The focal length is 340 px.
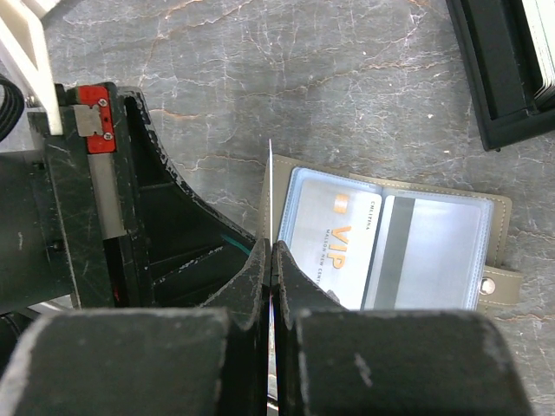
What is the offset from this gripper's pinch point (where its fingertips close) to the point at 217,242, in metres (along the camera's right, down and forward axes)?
(-0.027, -0.001, 0.020)

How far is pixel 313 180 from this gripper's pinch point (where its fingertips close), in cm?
7.8

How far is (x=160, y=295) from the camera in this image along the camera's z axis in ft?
0.490

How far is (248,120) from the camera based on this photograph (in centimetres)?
25.4

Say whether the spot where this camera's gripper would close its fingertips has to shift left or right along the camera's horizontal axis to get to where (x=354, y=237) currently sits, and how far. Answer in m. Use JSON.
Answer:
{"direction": "right", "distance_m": 0.052}

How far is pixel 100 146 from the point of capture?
105 mm

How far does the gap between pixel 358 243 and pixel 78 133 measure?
0.166 m

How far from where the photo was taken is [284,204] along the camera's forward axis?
8.07 inches

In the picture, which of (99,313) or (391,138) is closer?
(99,313)

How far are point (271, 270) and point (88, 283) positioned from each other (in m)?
0.060

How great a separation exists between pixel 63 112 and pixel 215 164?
0.537 feet

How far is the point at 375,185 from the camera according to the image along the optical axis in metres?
0.222

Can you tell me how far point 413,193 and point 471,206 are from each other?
0.113 feet

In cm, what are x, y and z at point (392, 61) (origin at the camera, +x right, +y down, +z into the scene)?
(7.9, -10.1, 23.0)

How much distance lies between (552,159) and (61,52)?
38.9cm

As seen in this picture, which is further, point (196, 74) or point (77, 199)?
point (196, 74)

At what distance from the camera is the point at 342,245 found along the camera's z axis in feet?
0.709

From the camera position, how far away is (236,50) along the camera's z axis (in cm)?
25.9

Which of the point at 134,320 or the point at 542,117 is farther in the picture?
the point at 542,117

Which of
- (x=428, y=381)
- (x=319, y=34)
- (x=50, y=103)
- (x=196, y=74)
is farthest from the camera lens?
(x=196, y=74)

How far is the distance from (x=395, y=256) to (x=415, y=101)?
0.342 feet

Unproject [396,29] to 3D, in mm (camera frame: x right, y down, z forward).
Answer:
(83, -123, 230)

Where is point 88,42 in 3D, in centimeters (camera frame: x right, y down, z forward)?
(-16.4, -14.6, 29.4)

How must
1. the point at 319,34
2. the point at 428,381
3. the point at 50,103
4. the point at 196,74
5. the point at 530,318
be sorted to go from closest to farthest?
1. the point at 428,381
2. the point at 50,103
3. the point at 530,318
4. the point at 319,34
5. the point at 196,74

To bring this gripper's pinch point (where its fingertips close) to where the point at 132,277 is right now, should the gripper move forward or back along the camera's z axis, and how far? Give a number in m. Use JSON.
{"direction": "back", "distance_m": 0.021}

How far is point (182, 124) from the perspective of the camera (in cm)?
26.8

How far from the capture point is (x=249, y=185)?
0.252 meters
